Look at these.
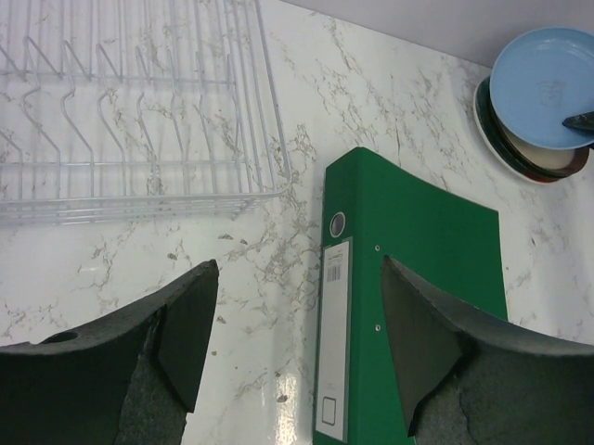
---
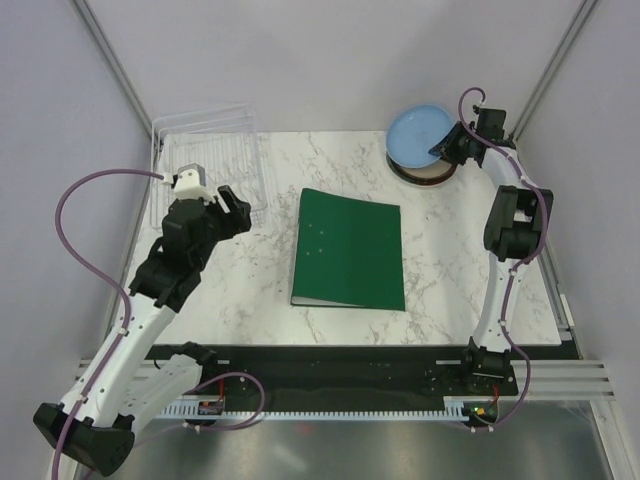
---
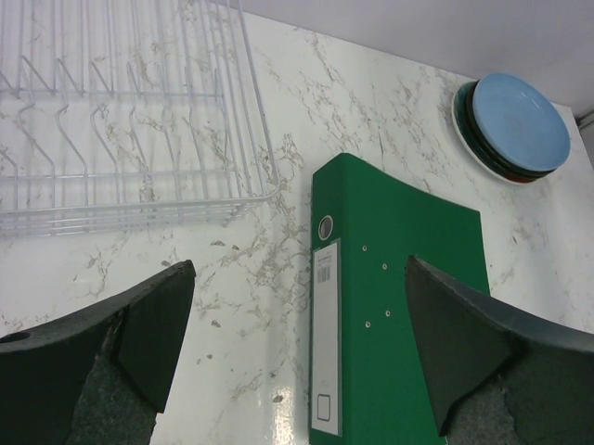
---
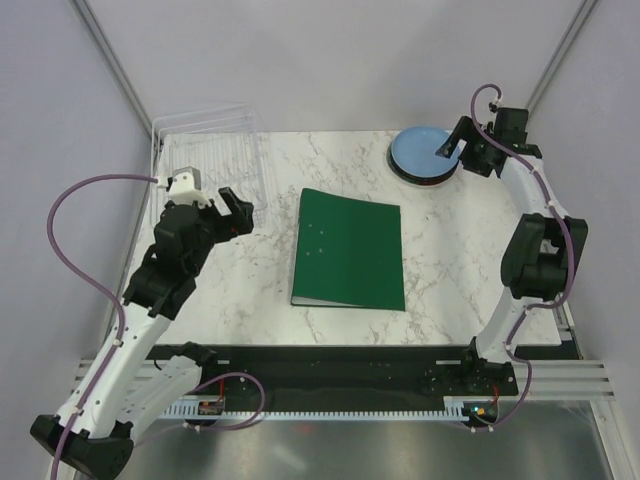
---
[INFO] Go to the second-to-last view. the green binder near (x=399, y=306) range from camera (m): 0.409
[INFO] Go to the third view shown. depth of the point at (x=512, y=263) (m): 0.573
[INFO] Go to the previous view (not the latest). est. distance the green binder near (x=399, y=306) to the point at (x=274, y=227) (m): 0.176
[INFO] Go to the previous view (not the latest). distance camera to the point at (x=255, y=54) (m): 0.553
